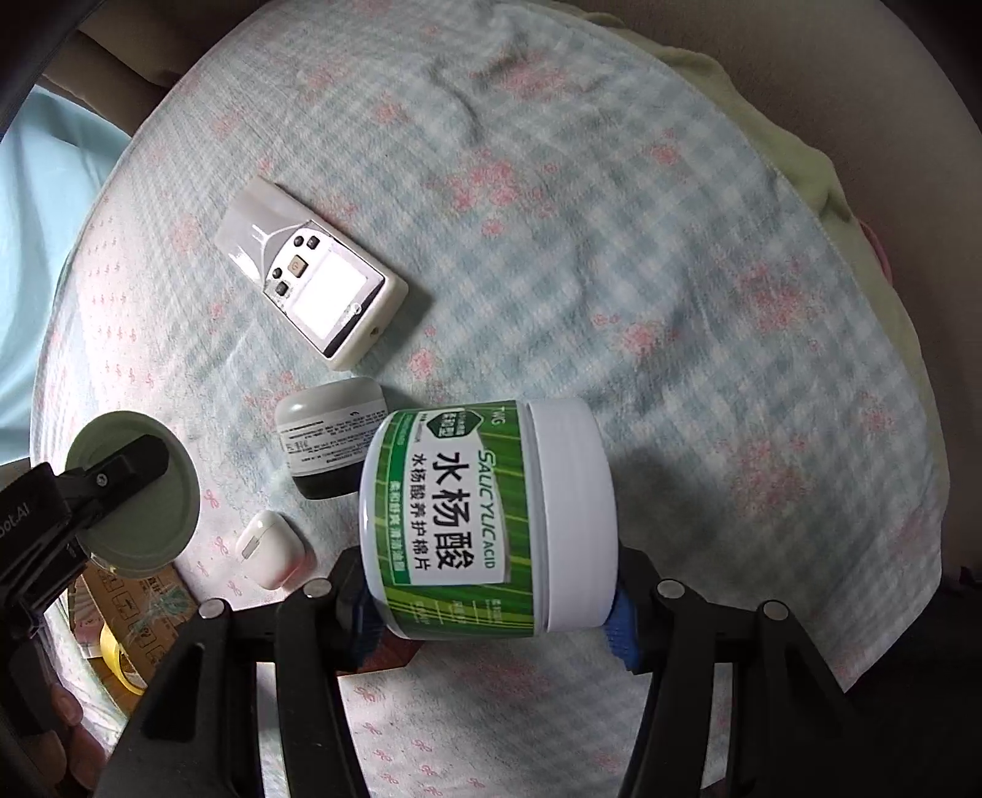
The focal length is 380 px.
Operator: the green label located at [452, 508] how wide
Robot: That'd be about 34 millimetres.
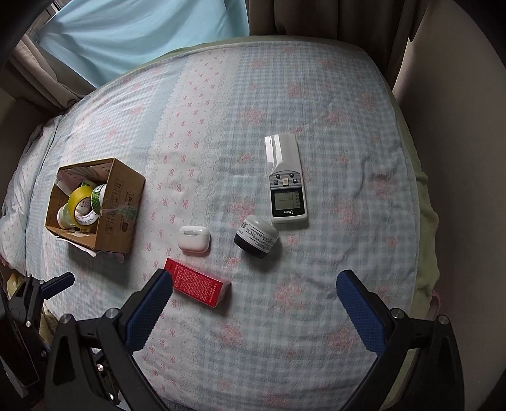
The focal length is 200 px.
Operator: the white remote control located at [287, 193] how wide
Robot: That'd be about 55 millimetres.
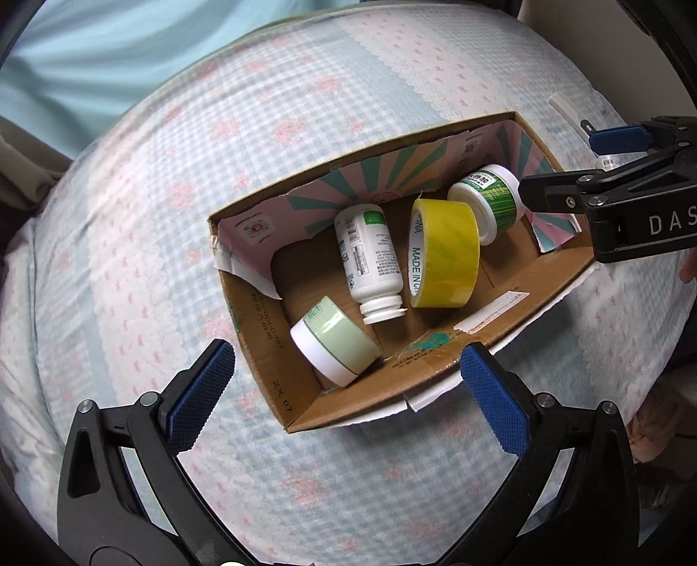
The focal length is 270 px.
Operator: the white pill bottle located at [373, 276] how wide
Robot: That'd be about 47 millimetres.
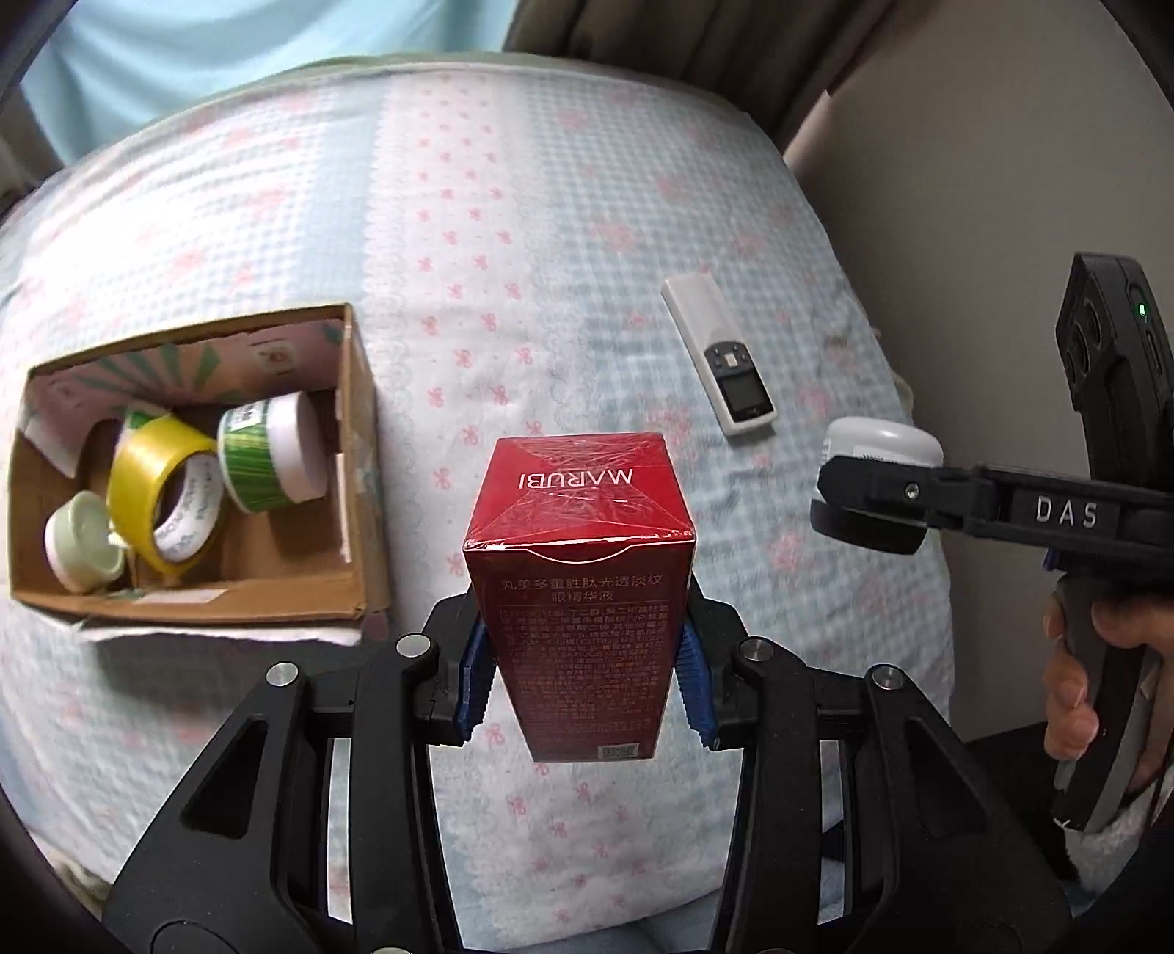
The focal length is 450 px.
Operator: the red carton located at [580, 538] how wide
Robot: That'd be about 41 millimetres.
